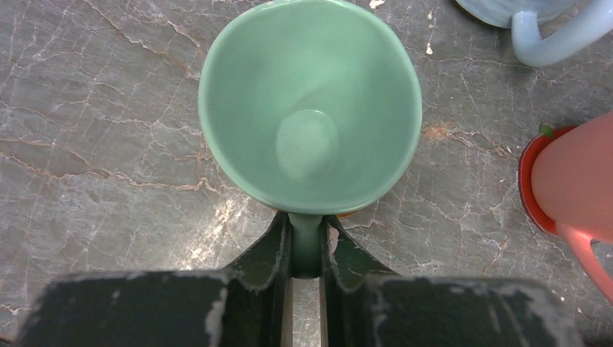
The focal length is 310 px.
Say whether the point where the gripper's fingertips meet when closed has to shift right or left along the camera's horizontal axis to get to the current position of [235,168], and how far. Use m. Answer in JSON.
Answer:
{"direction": "left", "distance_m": 0.027}

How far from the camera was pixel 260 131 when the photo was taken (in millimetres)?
154

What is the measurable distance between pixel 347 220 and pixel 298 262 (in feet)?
0.245

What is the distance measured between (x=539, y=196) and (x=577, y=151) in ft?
0.131

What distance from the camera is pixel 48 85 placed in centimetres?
18.4

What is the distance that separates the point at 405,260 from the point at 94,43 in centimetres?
23.3

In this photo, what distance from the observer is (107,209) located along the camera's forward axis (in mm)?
180

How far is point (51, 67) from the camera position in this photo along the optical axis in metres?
0.185

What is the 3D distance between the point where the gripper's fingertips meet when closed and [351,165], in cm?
3.3

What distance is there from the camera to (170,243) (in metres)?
0.182

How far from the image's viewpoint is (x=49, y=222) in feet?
0.580

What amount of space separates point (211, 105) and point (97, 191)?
0.372ft

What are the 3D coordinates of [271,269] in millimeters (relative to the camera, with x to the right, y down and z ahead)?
(-10, 24, 79)

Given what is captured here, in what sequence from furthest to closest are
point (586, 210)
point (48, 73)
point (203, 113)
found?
1. point (48, 73)
2. point (586, 210)
3. point (203, 113)

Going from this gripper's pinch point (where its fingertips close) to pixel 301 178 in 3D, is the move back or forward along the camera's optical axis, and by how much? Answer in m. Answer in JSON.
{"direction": "forward", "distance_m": 0.019}

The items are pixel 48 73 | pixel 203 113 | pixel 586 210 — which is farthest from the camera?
pixel 48 73

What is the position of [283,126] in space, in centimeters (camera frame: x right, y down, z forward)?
(-1.5, -2.6, 17.0)

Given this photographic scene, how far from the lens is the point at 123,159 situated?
7.24 inches

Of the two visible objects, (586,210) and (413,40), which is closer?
(586,210)

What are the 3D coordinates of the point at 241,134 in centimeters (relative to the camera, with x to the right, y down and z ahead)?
(-3.1, -1.8, 13.7)

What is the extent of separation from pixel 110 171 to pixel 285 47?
127 mm

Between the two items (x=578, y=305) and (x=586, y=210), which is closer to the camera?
(x=586, y=210)

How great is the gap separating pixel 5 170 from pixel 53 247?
0.171 ft

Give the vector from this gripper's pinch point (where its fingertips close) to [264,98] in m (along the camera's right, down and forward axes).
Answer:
(-0.021, -0.055, 0.002)

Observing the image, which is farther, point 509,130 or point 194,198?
point 509,130

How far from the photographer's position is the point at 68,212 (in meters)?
0.178

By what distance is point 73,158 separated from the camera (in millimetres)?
181
